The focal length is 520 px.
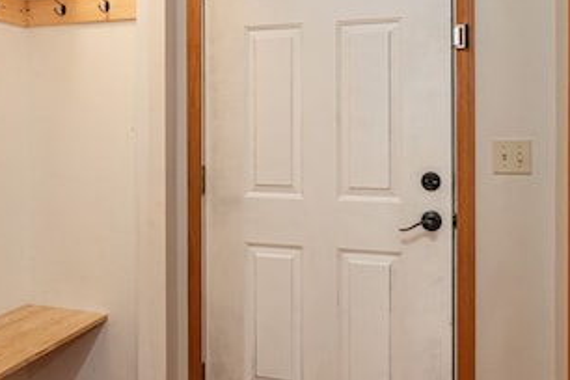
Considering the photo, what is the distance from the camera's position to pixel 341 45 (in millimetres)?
1827

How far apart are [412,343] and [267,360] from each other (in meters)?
0.56

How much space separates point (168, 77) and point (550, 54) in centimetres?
136

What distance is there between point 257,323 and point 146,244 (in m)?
0.52

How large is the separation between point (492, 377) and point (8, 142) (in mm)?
2055

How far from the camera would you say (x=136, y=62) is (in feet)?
6.77

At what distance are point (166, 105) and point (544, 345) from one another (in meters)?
1.55

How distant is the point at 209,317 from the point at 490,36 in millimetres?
1478

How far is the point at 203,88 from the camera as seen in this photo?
6.65 ft

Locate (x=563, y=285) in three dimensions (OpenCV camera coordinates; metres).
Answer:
(0.82, 0.27, 1.56)

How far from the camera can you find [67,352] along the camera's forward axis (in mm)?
2388

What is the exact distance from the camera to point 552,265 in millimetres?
1693

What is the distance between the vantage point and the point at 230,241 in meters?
2.08

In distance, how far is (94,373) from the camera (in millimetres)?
2365

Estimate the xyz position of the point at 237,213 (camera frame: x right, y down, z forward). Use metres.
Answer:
(-0.18, 0.08, 2.05)

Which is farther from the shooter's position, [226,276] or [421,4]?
[226,276]

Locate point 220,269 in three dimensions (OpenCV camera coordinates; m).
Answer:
(-0.25, 0.29, 2.11)

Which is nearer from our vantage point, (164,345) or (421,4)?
(421,4)

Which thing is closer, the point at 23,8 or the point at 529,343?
the point at 529,343

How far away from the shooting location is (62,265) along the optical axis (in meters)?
2.33

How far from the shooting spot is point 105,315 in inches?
90.4
